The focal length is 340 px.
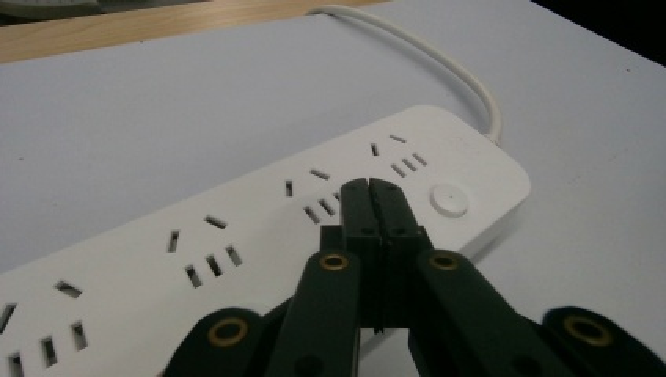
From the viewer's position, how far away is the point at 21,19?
1.223 m

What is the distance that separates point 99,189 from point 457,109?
0.680ft

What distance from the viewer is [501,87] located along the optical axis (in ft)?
0.820

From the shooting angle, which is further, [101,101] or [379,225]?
[101,101]

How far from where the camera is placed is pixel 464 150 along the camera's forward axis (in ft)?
0.493

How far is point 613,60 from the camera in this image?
0.304m

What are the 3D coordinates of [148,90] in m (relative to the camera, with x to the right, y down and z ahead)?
(-0.108, -0.058, 0.199)

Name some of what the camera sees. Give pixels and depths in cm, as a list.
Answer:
- round button (450, 200): 12.9 cm

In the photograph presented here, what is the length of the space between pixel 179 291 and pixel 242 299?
18mm

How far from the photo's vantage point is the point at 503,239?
6.32 inches

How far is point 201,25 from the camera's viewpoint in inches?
11.36

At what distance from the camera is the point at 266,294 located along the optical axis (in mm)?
98

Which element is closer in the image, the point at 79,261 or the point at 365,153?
the point at 79,261

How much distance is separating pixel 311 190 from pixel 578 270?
129mm

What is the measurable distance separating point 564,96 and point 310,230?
0.242m

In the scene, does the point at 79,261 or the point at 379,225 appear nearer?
the point at 379,225

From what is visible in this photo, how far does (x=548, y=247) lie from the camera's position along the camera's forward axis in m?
0.161

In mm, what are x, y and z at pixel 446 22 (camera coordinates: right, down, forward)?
(104, -152, 311)
